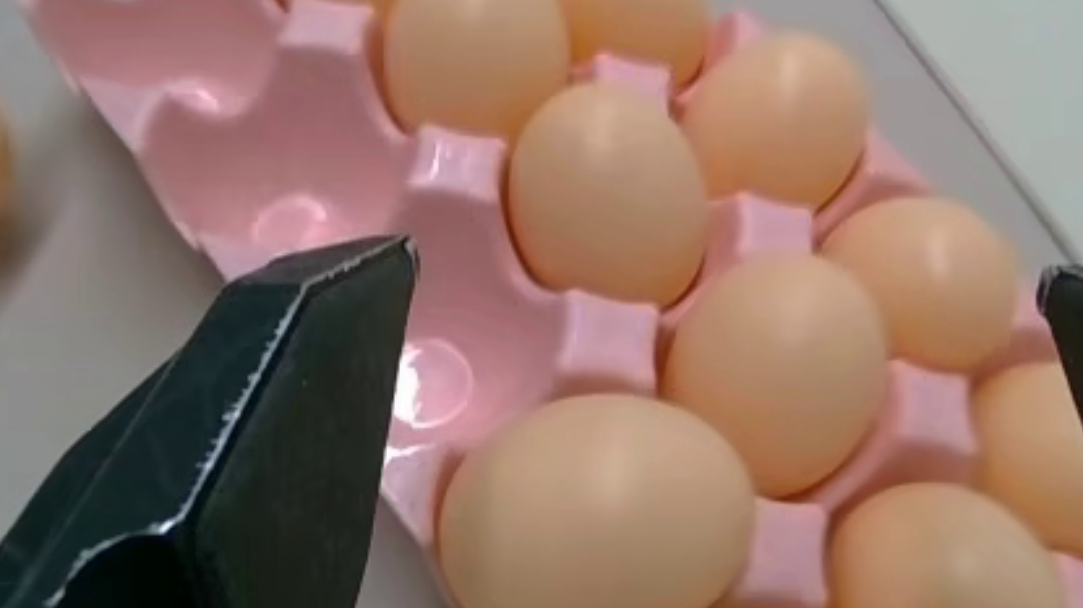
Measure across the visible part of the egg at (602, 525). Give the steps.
Real size ≈ 4.9 cm
Edge pixels: (439, 525), (752, 525)
Apparent size = 752 - 439 = 313 px
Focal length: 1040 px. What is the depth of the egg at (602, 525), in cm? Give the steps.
Distance = focal length × real size / apparent size = 1040 × 4.9 / 313 = 16.3 cm
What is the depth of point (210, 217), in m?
0.20
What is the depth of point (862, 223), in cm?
22.0
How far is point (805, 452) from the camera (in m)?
0.18
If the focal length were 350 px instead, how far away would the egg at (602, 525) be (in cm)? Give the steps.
Distance = focal length × real size / apparent size = 350 × 4.9 / 313 = 5.5 cm
